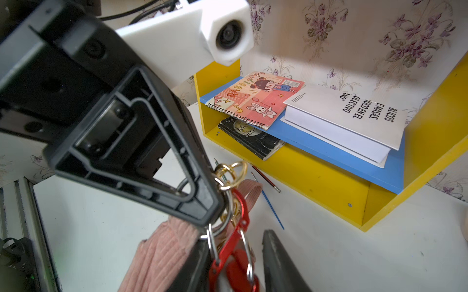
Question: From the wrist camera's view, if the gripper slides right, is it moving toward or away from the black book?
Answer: toward

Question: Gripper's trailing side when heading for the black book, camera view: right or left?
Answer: left

